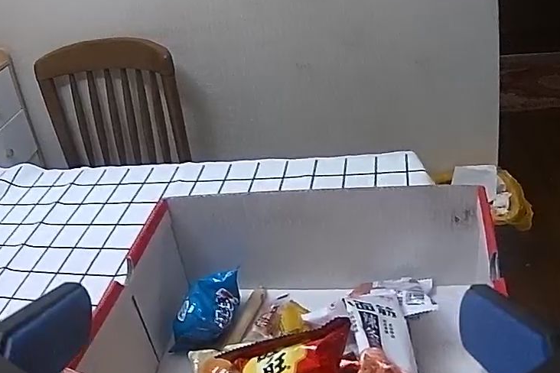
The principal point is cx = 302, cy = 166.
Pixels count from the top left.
Estimate where the white packet is relative to the camera in 3D, returning x, y, z in millimeters with axes x forward, y right, z down.
(347, 64, 118)
